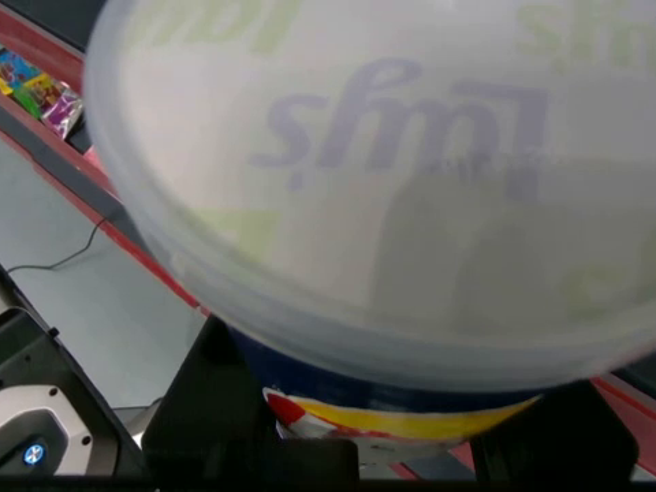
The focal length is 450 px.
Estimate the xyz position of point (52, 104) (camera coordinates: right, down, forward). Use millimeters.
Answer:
(-600, -308, 972)

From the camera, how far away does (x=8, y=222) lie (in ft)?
4.963

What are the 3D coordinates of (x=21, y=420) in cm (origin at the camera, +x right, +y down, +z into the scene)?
(-27.8, 15.8, 40.3)

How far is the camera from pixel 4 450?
0.395 metres

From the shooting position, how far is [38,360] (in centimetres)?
43.6

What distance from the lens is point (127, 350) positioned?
124.9 centimetres

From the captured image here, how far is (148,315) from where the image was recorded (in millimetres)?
1283

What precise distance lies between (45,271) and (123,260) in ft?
0.883

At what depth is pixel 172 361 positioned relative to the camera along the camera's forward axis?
1210mm

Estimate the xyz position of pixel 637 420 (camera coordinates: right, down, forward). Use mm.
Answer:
(156, 88, 227)

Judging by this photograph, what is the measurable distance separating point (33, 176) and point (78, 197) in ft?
0.951

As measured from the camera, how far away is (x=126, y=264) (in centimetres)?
137.1

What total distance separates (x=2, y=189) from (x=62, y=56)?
144.9 cm

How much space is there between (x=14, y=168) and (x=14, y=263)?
0.385 metres

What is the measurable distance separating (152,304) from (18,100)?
1.990ft

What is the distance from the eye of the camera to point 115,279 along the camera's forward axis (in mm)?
1355

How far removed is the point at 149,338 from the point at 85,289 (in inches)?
11.58

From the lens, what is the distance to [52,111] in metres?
0.963
